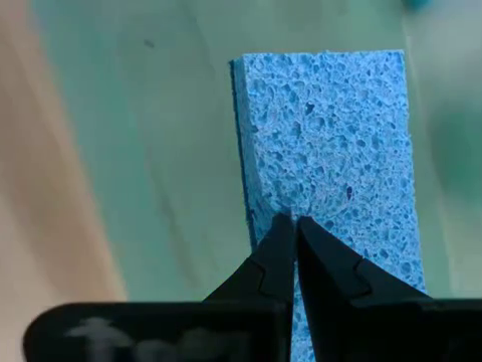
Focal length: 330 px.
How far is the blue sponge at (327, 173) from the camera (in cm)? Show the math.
True size ≈ 6.3 cm
Opposite edges: (244, 181), (411, 165)
Size in the image = sqrt((411 - 244)^2 + (181 - 165)^2) = 168 px
Depth = focal length * true size / size in the image = 330 * 6.3 / 168 = 12.4 cm
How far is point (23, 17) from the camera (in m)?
0.159
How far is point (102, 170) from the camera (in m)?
0.172
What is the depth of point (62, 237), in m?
0.171
